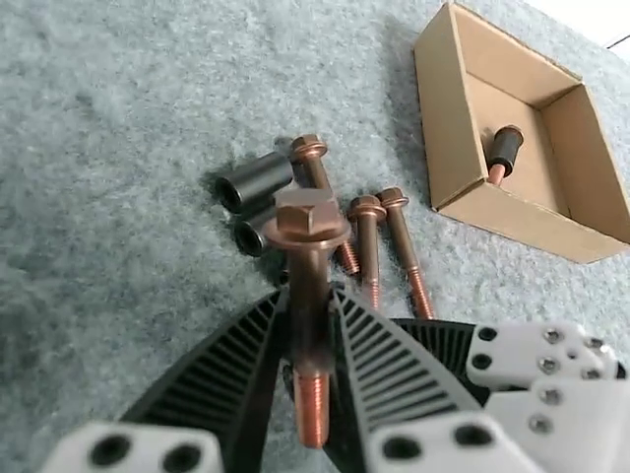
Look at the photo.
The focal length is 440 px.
For this image, determine the depth of the bolt at pixel (306, 225). I need it in centimetres.

10.0

For this image, determine the depth of the surface at (302, 448). I need it in centimetres.

17.3

For this image, determine the depth of the surface at (479, 282). I need it in centimetres.

26.4

For this image, determine the depth of the surface at (511, 336). I need it in centimetres.

13.4

For this image, determine the depth of the surface at (216, 150). I need it in centimetres.

21.1

